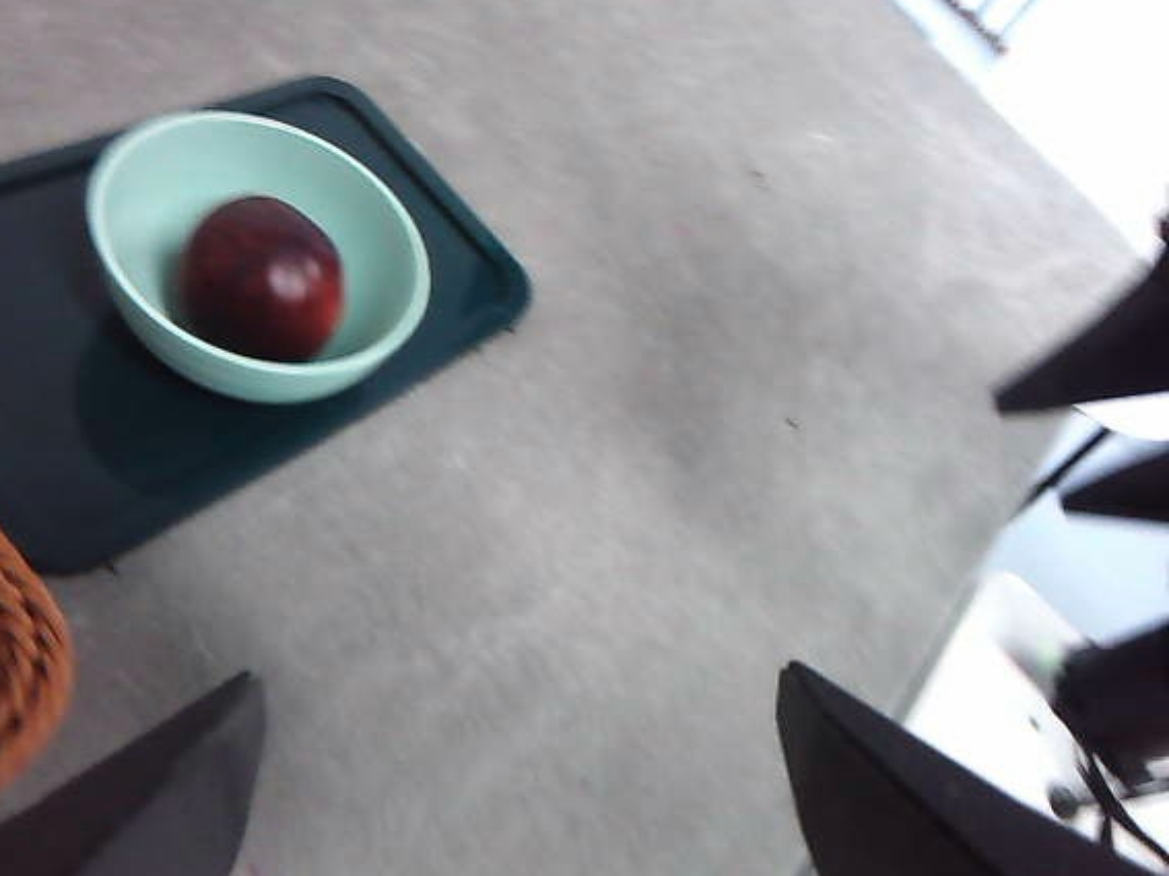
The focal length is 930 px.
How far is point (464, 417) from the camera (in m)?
0.42
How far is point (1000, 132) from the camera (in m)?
0.81
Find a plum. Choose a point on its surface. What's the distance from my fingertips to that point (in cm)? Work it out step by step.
Where the fingertips would meet: at (532, 693), depth ≈ 12.3 cm
Plum: at (262, 277), depth ≈ 34.3 cm
Forward = object depth − fingertip depth = 34.3 − 12.3 = 22.0 cm
Right of the fingertips ≈ -9.7 cm
Down from the fingertips ≈ -10.0 cm
Total distance = √(forward² + right² + down²) = √(22.0² + (-9.7)² + (-10.0)²) = 26.0 cm
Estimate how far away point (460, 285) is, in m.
0.45
